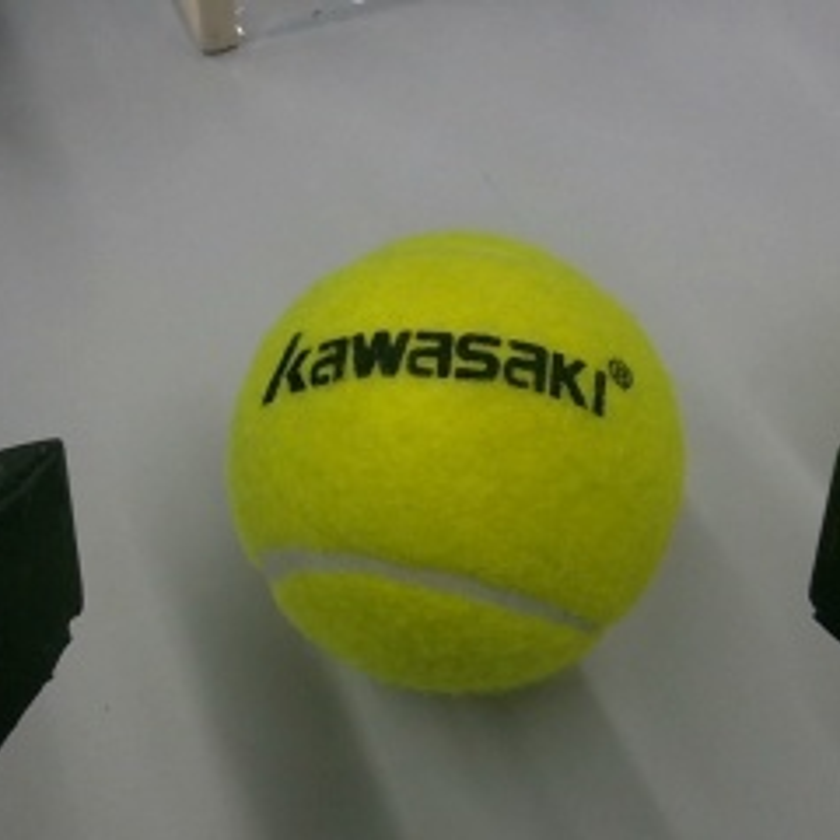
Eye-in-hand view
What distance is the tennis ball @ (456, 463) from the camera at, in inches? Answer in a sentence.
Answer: The image puts the tennis ball @ (456, 463) at a depth of 3.3 inches.
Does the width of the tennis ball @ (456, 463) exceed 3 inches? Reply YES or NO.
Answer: NO
